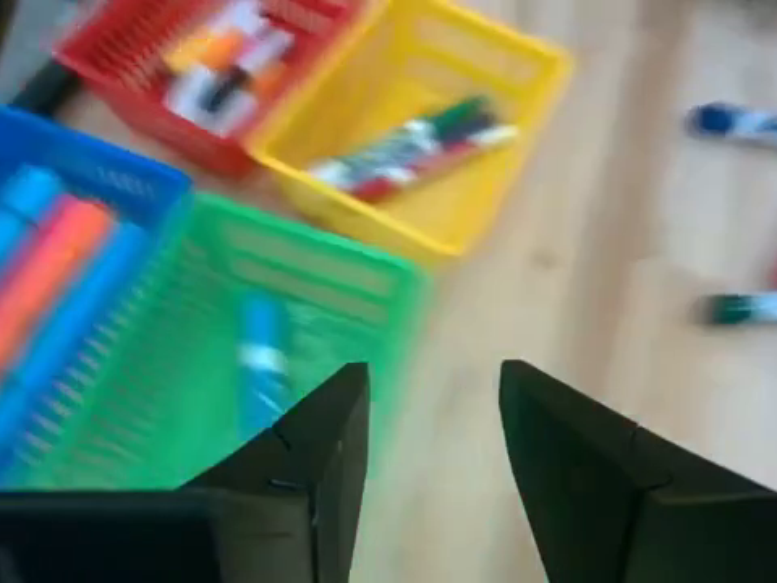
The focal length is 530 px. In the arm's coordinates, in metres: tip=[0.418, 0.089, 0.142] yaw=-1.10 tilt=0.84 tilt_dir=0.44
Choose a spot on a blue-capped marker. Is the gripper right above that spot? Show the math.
Blue-capped marker: at (263, 365)
Going straight down, the gripper lands at: (405, 489)
Gap right in the image ≈ -0.065 m
Gap up in the image ≈ 0.050 m
Image right, in the arm's axes = (cos(yaw), sin(yaw)) = (cos(-1.10), sin(-1.10)) = (0.454, -0.891)
Image up, in the arm's axes = (-sin(yaw), cos(yaw)) = (0.891, 0.454)
Move = gap right × image right + gap up × image up = -0.065 × (0.454, -0.891) + 0.050 × (0.891, 0.454) = (0.015, 0.081) m
Target = tip + move = (0.418, 0.089) + (0.015, 0.081) = (0.433, 0.170) m
Length of the move = √(0.015² + 0.081²) = 0.082 m
Lined up (within 0.02 m)? 0.082 ≥ 0.02, so no
